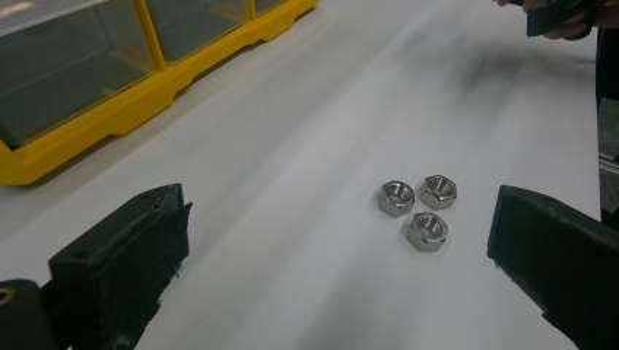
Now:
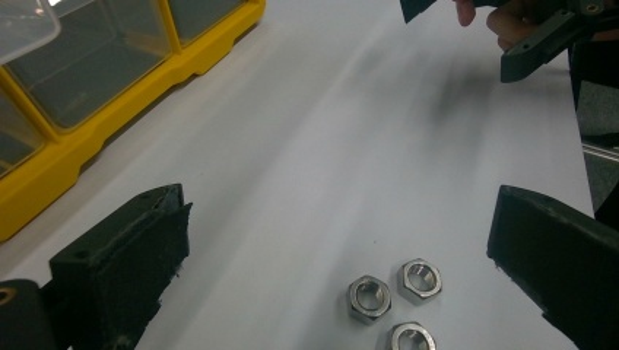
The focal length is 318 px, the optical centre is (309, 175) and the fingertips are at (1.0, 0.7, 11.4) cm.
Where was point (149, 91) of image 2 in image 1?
[228, 46]
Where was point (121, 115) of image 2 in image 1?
[207, 60]
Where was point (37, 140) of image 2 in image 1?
[150, 67]
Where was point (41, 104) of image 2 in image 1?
[159, 39]
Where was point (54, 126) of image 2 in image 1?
[164, 58]
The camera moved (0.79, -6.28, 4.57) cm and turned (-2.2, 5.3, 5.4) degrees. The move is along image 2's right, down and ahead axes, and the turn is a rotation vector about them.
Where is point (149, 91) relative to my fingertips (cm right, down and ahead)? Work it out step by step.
In image 1: (228, 46)
Lens distortion: small
With the camera's turn undone = (228, 46) rotated by (2.2, -5.3, -5.4) degrees = (181, 37)
Shift in y = 37 - 91 = -54 px
Pixels from centre = 37 - 175 = -138 px
Depth = (focal length * move down - pixels from centre * move ahead) / shift = (318 * (-6.28) - (-138) * 4.57) / (-54) = (-1997.04 - (-630.66)) / (-54) = -1366.38 / (-54) = 25.3 cm
Right of the camera = (x - centre x) * depth / focal length = (149 - 309) * 25.3 / 318 = -12.7 cm
Down from the camera = (y - centre y) * depth / focal length = (91 - 175) * 25.3 / 318 = -6.7 cm
From the fingertips = (right, down, depth) - fingertips = (-12.7, -6.7, 25.3) - (1.0, 0.7, 11.4) = (-13.7, -7.4, 13.9) cm
Would closing now pinch that exact spot? no
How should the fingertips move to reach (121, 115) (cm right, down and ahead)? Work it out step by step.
In image 1: (207, 60)
Lens distortion: small
With the camera's turn undone = (207, 60) rotated by (2.2, -5.3, -5.4) degrees = (160, 54)
Shift in y = 54 - 115 = -61 px
Pixels from centre = 54 - 175 = -121 px
Depth = (focal length * move down - pixels from centre * move ahead) / shift = (318 * (-6.28) - (-121) * 4.57) / (-61) = (-1997.04 - (-552.97)) / (-61) = -1444.07 / (-61) = 23.7 cm
Right of the camera = (x - centre x) * depth / focal length = (121 - 309) * 23.7 / 318 = -14.0 cm
Down from the camera = (y - centre y) * depth / focal length = (115 - 175) * 23.7 / 318 = -4.5 cm
From the fingertips = (right, down, depth) - fingertips = (-14.0, -4.5, 23.7) - (1.0, 0.7, 11.4) = (-15.0, -5.2, 12.3) cm
Would closing now pinch that exact spot? no
